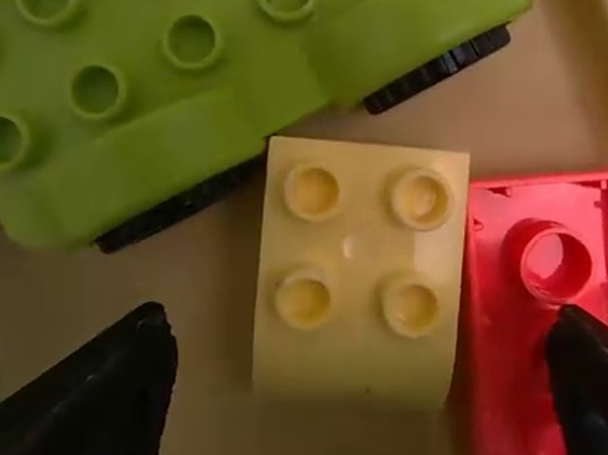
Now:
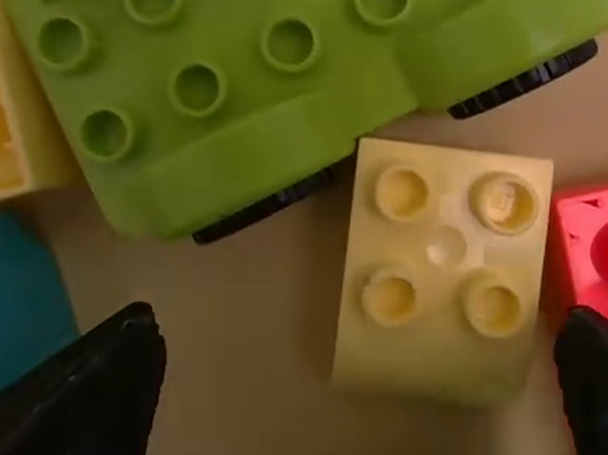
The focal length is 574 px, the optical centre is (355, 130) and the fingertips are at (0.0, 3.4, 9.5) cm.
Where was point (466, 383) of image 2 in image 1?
[390, 383]
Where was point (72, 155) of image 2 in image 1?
out of view
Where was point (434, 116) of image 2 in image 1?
[347, 112]
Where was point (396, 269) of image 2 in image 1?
[309, 271]
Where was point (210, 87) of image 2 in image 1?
[111, 88]
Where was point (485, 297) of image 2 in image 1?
[402, 296]
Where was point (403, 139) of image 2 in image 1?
[314, 136]
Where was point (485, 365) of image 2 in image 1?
[408, 364]
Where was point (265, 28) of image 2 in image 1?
[166, 26]
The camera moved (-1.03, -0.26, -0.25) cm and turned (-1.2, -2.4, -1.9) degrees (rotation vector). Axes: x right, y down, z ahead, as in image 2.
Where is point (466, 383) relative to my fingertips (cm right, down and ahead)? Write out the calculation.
Match in image 1: (390, 383)
Lens distortion: small
Corrected for the turn = (390, 383) rotated by (1.2, 2.4, 1.9) degrees = (406, 371)
Parallax in x = 406 - 466 = -60 px
Pixels from centre = 406 - 355 = 51 px
Depth = (focal length × move right - pixels from centre × move ahead) / parallax = (574 × (-1.03) - 51 × (-0.25)) / (-60) = (-591.22 - (-12.75)) / (-60) = -578.47 / (-60) = 9.6 cm
Right of the camera = (x - centre x) × depth / focal length = (466 - 355) × 9.6 / 574 = 1.9 cm
Down from the camera = (y - centre y) × depth / focal length = (383 - 130) × 9.6 / 574 = 4.2 cm
Offset = (right, down, depth) - fingertips = (1.9, 4.2, 9.6) - (0.0, 3.4, 9.5) = (1.9, 0.8, 0.1) cm
Between the fingers? yes
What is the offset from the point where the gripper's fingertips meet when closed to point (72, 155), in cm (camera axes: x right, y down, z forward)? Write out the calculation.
Match in image 1: out of view, so can't triangulate
Depth ≈ 10.0 cm
Right of the camera = (x - centre x) × depth / focal length = (72 - 355) × 10.0 / 574 = -4.9 cm
Down from the camera = (y - centre y) × depth / focal length = (155 - 130) × 10.0 / 574 = 0.4 cm
Offset = (right, down, depth) - fingertips = (-4.9, 0.4, 10.0) - (0.0, 3.4, 9.5) = (-4.9, -3.0, 0.5) cm
Between the fingers? no
